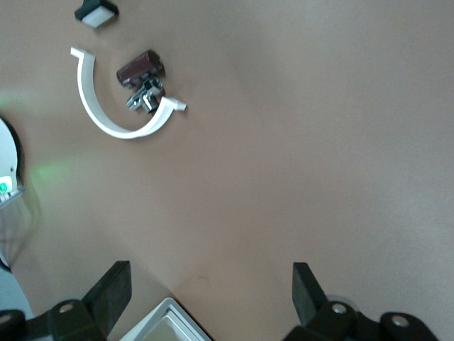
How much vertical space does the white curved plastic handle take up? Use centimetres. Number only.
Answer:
2.6
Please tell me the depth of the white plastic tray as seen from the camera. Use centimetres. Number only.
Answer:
45.5
